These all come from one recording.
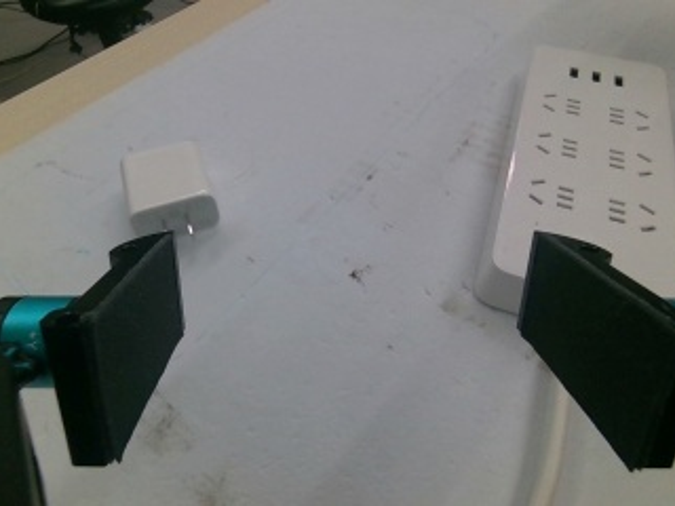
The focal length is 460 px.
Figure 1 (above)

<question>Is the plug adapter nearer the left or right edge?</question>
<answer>Left.</answer>
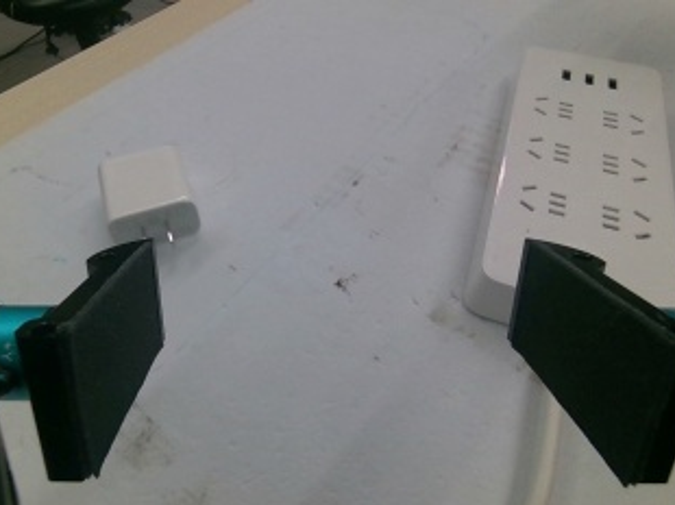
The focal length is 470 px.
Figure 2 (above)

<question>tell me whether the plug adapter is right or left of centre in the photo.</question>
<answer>Left.</answer>
